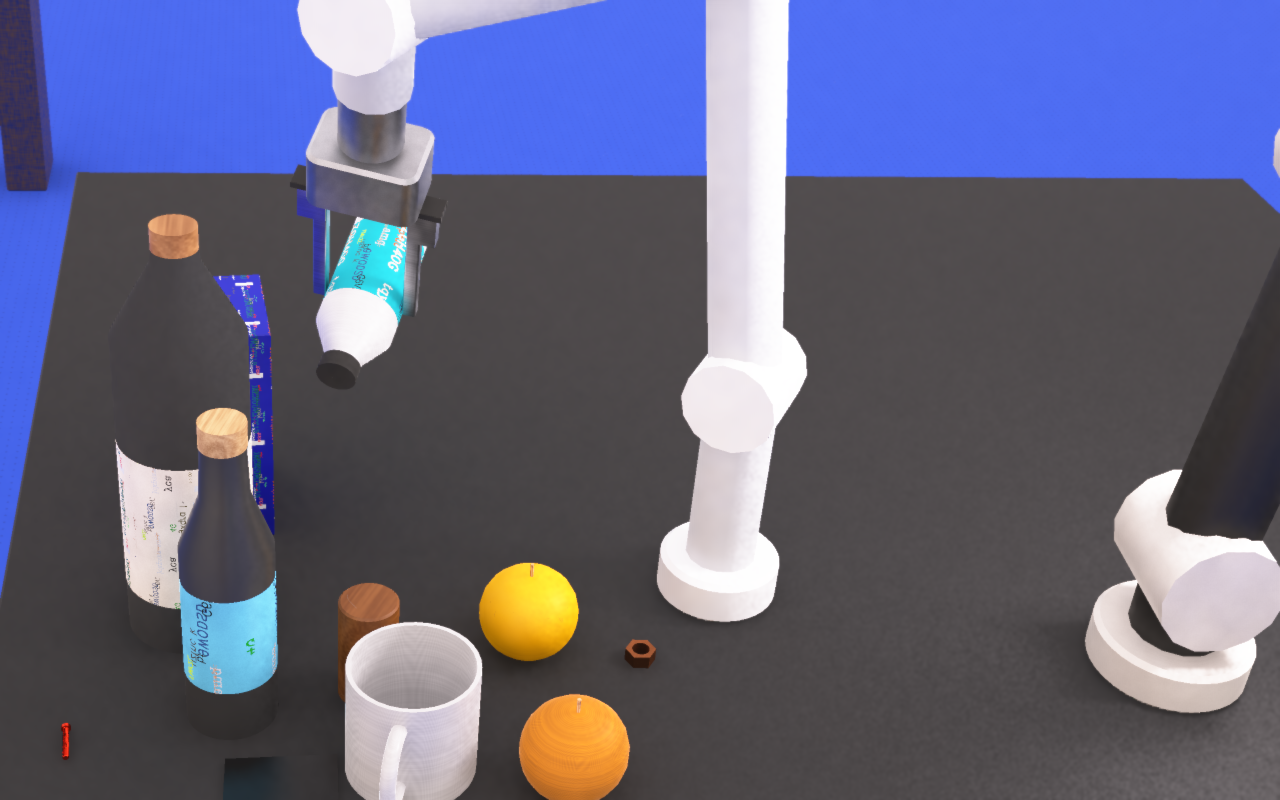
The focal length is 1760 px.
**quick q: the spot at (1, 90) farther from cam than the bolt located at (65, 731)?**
yep

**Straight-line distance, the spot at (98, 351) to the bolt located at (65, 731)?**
48.8 centimetres

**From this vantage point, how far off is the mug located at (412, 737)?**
108.8 centimetres

